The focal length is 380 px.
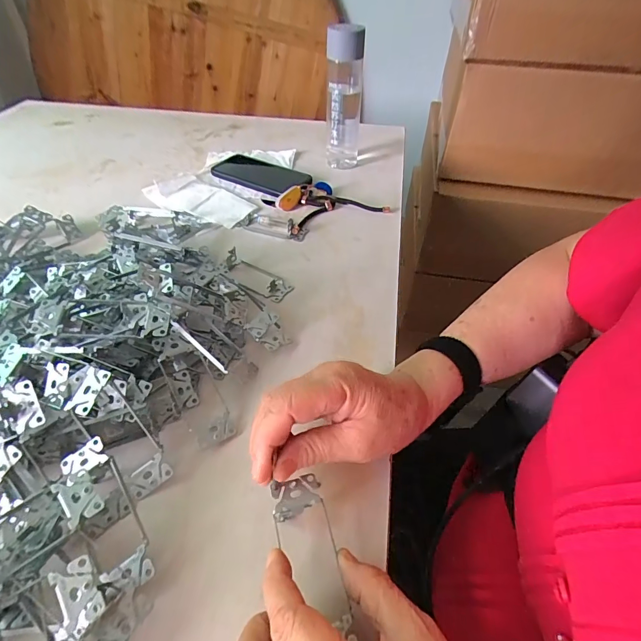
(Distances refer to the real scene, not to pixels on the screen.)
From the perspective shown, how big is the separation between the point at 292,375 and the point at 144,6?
4.369 ft

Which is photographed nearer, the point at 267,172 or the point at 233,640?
the point at 233,640

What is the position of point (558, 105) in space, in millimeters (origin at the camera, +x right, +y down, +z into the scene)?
(400, -361, 640)

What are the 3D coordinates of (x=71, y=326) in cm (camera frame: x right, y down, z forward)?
(-21.3, 0.5, 32.7)

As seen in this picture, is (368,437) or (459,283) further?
(459,283)

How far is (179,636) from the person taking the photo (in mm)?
233

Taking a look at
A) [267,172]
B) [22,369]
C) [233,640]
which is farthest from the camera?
[267,172]

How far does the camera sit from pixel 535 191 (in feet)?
2.45

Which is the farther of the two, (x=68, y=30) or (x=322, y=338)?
(x=68, y=30)

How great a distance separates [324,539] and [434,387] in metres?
0.14

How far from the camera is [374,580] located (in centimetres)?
22.8

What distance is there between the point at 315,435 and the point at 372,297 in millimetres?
224

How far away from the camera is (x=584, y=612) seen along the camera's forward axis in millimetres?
185

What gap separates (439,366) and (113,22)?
58.76 inches

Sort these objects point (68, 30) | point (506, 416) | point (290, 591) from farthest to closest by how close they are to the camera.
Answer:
1. point (68, 30)
2. point (506, 416)
3. point (290, 591)

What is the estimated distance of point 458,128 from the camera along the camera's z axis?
2.245 feet

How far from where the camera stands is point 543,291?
33.6 cm

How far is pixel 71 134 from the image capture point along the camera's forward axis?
746mm

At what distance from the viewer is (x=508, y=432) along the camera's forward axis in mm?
378

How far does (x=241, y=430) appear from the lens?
0.33 m

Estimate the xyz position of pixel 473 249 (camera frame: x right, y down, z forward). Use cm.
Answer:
(33.8, -15.7, 84.3)

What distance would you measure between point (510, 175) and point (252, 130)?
520 mm

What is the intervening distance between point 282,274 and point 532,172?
0.58 metres
